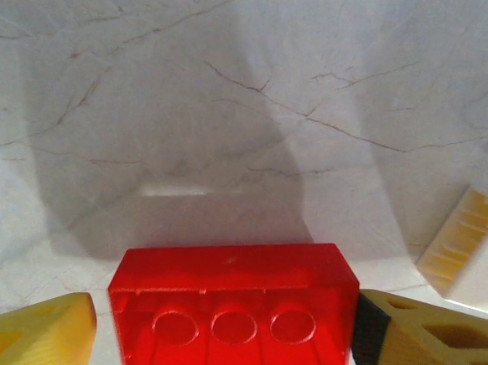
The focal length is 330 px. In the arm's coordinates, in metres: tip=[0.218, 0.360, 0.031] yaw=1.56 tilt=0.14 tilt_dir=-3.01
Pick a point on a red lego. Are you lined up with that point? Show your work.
Red lego: at (228, 311)
Spot straight below the gripper: (221, 309)
Error right in the picture ≈ 0.002 m
Error up in the picture ≈ 0.004 m
Picture right, in the arm's axes = (cos(yaw), sin(yaw)) = (cos(1.56), sin(1.56)) = (0.011, 1.000)
Picture up, in the arm's axes = (-sin(yaw), cos(yaw)) = (-1.000, 0.011)
Move = error right × picture right + error up × picture up = 0.002 × (0.011, 1.000) + 0.004 × (-1.000, 0.011) = (-0.004, 0.002) m
New position = tip + move = (0.218, 0.360) + (-0.004, 0.002) = (0.214, 0.362) m
Distance to move = √((-0.004)² + 0.002²) = 0.004 m
Lined up (within 0.02 m)? 0.004 < 0.02, so yes
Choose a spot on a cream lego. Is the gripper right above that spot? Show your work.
Cream lego: at (459, 239)
Spot straight below the gripper: (221, 309)
Error right in the picture ≈ 0.069 m
Error up in the picture ≈ 0.018 m
Picture right, in the arm's axes = (cos(yaw), sin(yaw)) = (cos(1.56), sin(1.56)) = (0.011, 1.000)
Picture up, in the arm's axes = (-sin(yaw), cos(yaw)) = (-1.000, 0.011)
Move = error right × picture right + error up × picture up = 0.069 × (0.011, 1.000) + 0.018 × (-1.000, 0.011) = (-0.017, 0.069) m
New position = tip + move = (0.218, 0.360) + (-0.017, 0.069) = (0.201, 0.429) m
Distance to move = √((-0.017)² + 0.069²) = 0.071 m
Lined up (within 0.02 m)? 0.071 ≥ 0.02, so no
